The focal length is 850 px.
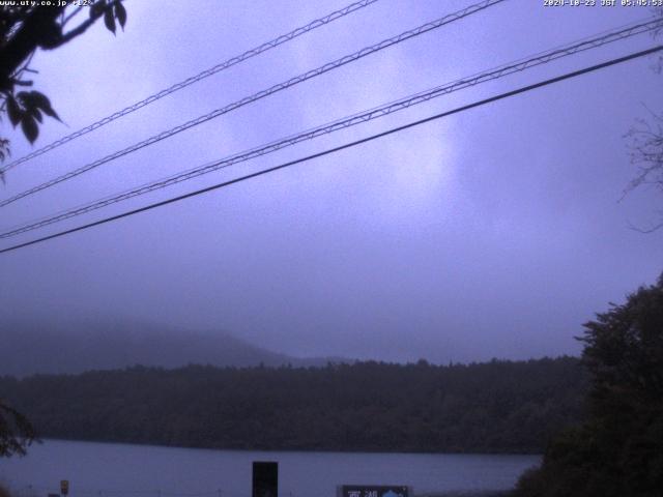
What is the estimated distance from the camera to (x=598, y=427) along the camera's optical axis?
2436 centimetres

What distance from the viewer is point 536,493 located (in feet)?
86.9

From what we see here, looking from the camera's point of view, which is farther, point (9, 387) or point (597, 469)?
point (9, 387)

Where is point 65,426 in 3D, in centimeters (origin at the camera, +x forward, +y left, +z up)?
(5131, 1613, -1078)

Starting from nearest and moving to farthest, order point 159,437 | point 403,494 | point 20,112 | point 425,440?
point 20,112 → point 403,494 → point 425,440 → point 159,437

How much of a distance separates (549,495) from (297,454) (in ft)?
70.0

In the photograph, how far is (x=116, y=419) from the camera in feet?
170

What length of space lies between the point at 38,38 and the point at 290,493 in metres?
28.7

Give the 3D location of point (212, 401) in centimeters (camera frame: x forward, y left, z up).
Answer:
(4978, 698, -900)

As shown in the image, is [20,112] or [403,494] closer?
[20,112]

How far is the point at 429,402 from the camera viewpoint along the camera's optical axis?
42.8 meters

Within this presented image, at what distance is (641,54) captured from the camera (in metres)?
11.4

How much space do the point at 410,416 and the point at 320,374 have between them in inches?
385

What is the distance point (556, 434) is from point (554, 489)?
539cm

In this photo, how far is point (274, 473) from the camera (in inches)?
600

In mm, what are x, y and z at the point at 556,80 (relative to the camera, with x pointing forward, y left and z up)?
(11570, -3084, 2304)

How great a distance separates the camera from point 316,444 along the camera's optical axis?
44906mm

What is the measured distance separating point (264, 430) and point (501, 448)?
47.5 feet

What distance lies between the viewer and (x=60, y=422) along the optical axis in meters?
51.0

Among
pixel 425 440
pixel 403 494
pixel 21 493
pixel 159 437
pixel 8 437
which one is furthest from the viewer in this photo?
pixel 159 437

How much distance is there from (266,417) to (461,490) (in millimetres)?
19444

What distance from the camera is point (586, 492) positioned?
22.6 meters

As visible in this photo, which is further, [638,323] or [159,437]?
[159,437]
